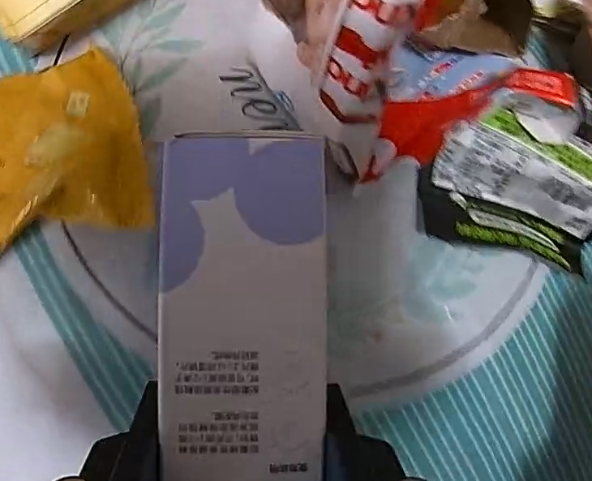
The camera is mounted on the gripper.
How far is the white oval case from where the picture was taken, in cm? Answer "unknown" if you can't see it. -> unknown
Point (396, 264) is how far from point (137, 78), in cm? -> 10.5cm.
